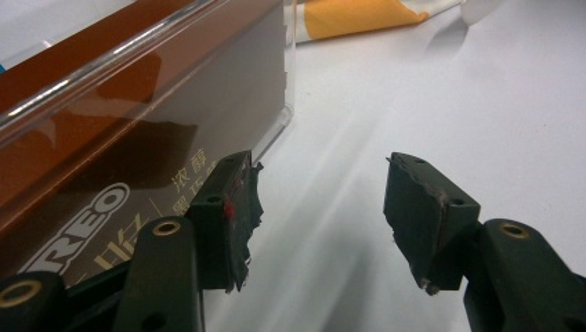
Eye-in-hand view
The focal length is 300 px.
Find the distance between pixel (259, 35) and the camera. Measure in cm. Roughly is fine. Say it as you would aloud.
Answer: eleven centimetres
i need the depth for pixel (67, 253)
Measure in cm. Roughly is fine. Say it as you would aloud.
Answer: seven centimetres
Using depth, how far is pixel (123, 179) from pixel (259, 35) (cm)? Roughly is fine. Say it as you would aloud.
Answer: seven centimetres
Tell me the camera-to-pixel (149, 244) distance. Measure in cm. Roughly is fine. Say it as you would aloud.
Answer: six centimetres
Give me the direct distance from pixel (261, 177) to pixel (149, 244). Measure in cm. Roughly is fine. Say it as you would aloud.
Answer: eight centimetres
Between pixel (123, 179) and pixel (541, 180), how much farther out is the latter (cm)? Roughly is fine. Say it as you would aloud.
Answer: six centimetres
